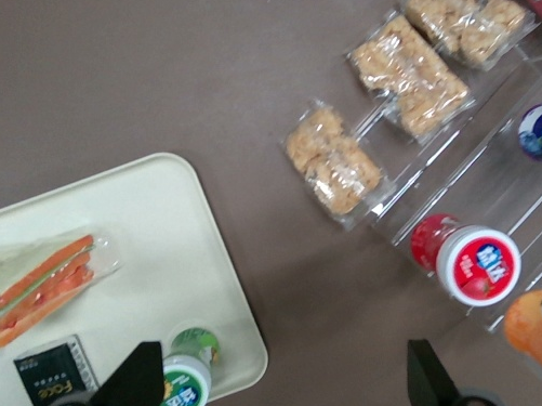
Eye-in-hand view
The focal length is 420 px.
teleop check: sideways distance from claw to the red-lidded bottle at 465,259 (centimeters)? Right by 11.1 cm.
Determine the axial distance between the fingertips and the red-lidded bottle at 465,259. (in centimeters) 12.8 cm.
